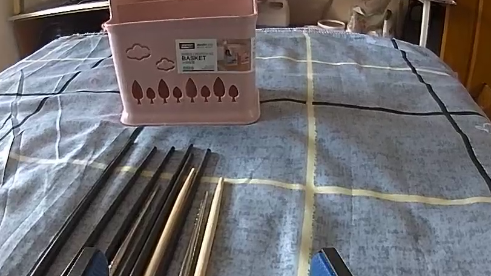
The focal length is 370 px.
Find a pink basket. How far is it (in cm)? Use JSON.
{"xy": [187, 56], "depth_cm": 34.6}
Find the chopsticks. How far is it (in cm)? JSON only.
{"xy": [142, 254], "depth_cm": 23.3}
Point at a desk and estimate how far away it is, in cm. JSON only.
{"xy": [420, 141], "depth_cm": 31.4}
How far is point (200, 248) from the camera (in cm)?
23.3
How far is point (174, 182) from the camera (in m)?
0.296
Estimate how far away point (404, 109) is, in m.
0.374
